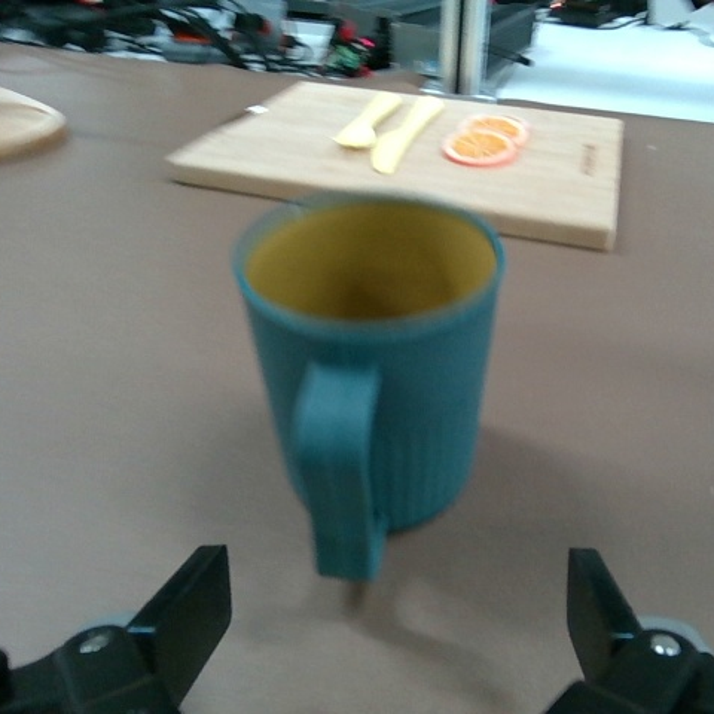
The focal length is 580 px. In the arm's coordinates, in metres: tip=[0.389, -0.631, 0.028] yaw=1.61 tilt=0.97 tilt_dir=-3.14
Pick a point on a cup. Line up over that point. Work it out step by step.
Cup: pixel (371, 387)
Going straight down, the gripper lands at: (399, 631)
Error right in the picture ≈ -0.007 m
Error up in the picture ≈ 0.023 m
Picture right, in the arm's axes = (cos(yaw), sin(yaw)) = (cos(1.61), sin(1.61)) = (-0.039, 0.999)
Picture up, in the arm's axes = (-sin(yaw), cos(yaw)) = (-0.999, -0.039)
Move = error right · picture right + error up · picture up = -0.007 · (-0.039, 0.999) + 0.023 · (-0.999, -0.039) = (-0.023, -0.008) m
Target = tip + move = (0.389, -0.631) + (-0.023, -0.008) = (0.366, -0.639) m
Length of the move = √((-0.023)² + (-0.008)²) = 0.024 m
Lined up already (within 0.02 m)? 0.024 ≥ 0.02, so no
